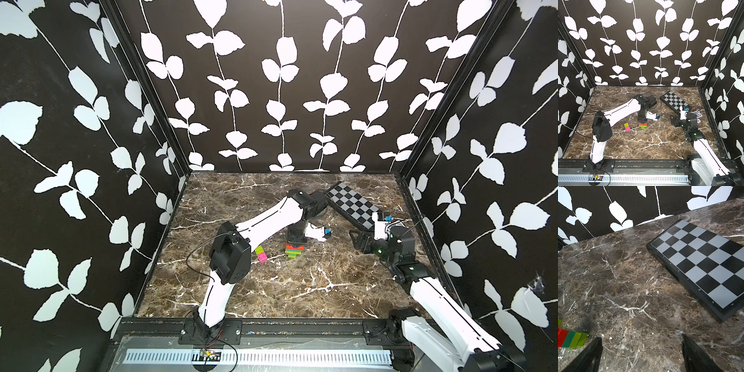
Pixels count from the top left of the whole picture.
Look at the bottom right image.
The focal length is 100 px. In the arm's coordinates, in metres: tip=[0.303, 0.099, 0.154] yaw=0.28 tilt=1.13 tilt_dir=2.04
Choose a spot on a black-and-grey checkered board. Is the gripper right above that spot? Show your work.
Black-and-grey checkered board: pixel (715, 265)
Spot straight below the gripper: (669, 353)
Gap right in the image ~ 0.128 m
Gap up in the image ~ 0.148 m
Image right, in the arm's axes = (cos(yaw), sin(yaw)) = (cos(0.28), sin(0.28)) = (0.961, 0.276)
Image up, in the arm's axes = (-sin(yaw), cos(yaw)) = (-0.276, 0.961)
Move = gap right * image right + gap up * image up = 0.128 * (0.961, 0.276) + 0.148 * (-0.276, 0.961) = (0.082, 0.178) m
Goal = tip + move = (0.303, 0.099) + (0.082, 0.178) = (0.385, 0.277) m
Length of the move = sqrt(0.082**2 + 0.178**2) = 0.196 m
Lined up (within 0.02 m)? 0.196 >= 0.02, so no
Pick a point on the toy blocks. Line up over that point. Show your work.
Toy blocks: pixel (561, 337)
Spot straight below the gripper: (669, 353)
Gap right in the image ~ -0.218 m
Gap up in the image ~ 0.026 m
Image right, in the arm's axes = (cos(yaw), sin(yaw)) = (cos(0.28), sin(0.28)) = (0.961, 0.276)
Image up, in the arm's axes = (-sin(yaw), cos(yaw)) = (-0.276, 0.961)
Move = gap right * image right + gap up * image up = -0.218 * (0.961, 0.276) + 0.026 * (-0.276, 0.961) = (-0.217, -0.035) m
Goal = tip + move = (0.303, 0.099) + (-0.217, -0.035) = (0.086, 0.064) m
Length of the move = sqrt((-0.217)**2 + (-0.035)**2) = 0.220 m
Already lined up (within 0.02 m)? 0.220 >= 0.02, so no
